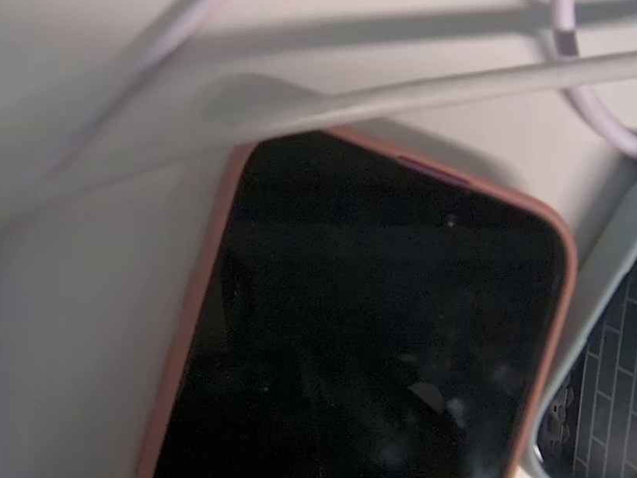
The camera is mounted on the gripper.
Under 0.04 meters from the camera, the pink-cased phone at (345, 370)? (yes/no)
No
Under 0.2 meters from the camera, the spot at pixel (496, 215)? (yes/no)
Yes
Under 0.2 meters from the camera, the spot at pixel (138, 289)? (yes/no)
Yes
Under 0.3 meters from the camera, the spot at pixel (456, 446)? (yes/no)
Yes
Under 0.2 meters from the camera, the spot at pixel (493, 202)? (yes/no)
Yes
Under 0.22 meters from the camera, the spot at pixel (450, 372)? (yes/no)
Yes
